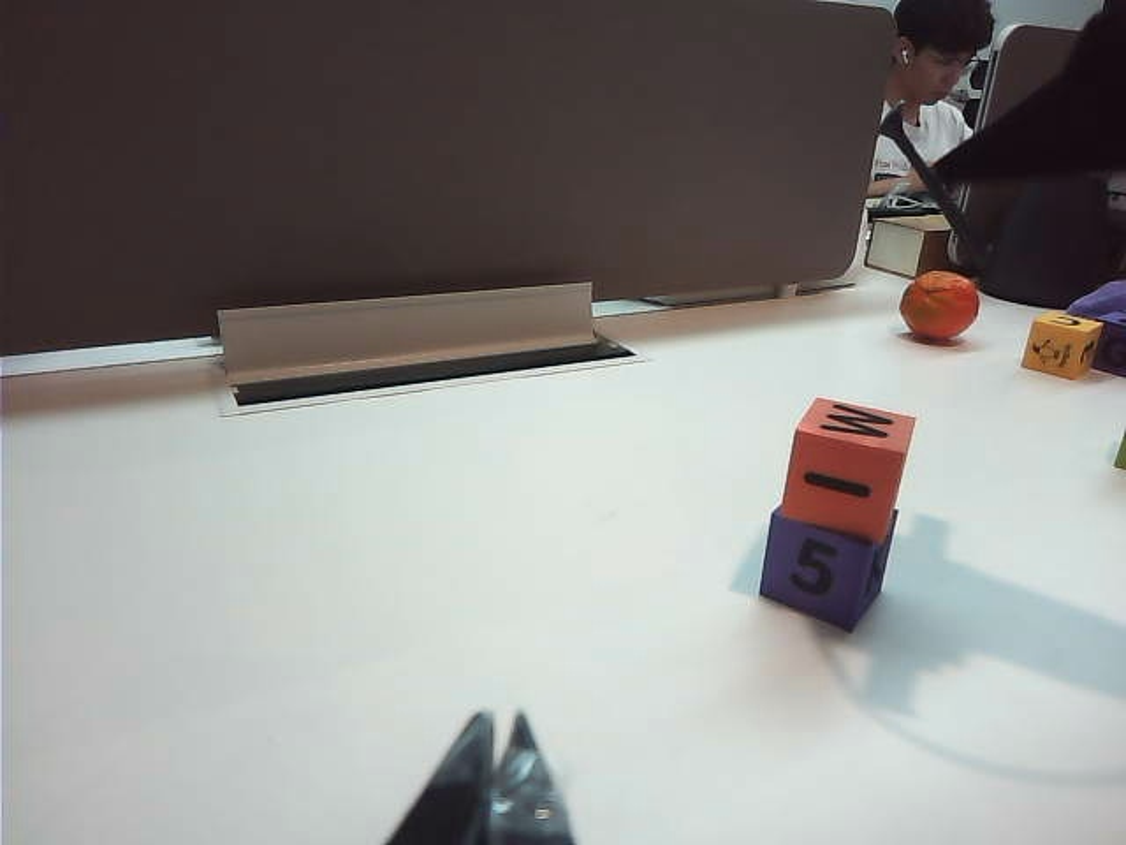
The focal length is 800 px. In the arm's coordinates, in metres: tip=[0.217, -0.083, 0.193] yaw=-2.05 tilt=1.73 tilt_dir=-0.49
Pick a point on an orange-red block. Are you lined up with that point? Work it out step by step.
Orange-red block: pixel (850, 448)
Going straight down, the gripper lands: below the picture
Gap right in the picture: about 0.137 m
Gap up in the picture: about 0.276 m
Picture right, in the arm's axes = (cos(yaw), sin(yaw)) = (cos(-2.05), sin(-2.05)) = (-0.461, -0.887)
Picture up, in the arm's axes = (-sin(yaw), cos(yaw)) = (0.887, -0.461)
Move = gap right * picture right + gap up * picture up = 0.137 * (-0.461, -0.887) + 0.276 * (0.887, -0.461) = (0.182, -0.249) m
Goal = tip + move = (0.217, -0.083) + (0.182, -0.249) = (0.399, -0.332) m
Distance to move = sqrt(0.182^2 + (-0.249)^2) = 0.308 m
Lined up (within 0.02 m)? 0.308 >= 0.02, so no
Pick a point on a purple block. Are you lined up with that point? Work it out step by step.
Purple block: pixel (818, 571)
Going straight down, the gripper lands: below the picture
Gap right in the picture: about 0.132 m
Gap up in the picture: about 0.282 m
Picture right, in the arm's axes = (cos(yaw), sin(yaw)) = (cos(-2.05), sin(-2.05)) = (-0.461, -0.887)
Picture up, in the arm's axes = (-sin(yaw), cos(yaw)) = (0.887, -0.461)
Move = gap right * picture right + gap up * picture up = 0.132 * (-0.461, -0.887) + 0.282 * (0.887, -0.461) = (0.189, -0.247) m
Goal = tip + move = (0.217, -0.083) + (0.189, -0.247) = (0.406, -0.330) m
Distance to move = sqrt(0.189^2 + (-0.247)^2) = 0.311 m
Lined up (within 0.02 m)? 0.311 >= 0.02, so no
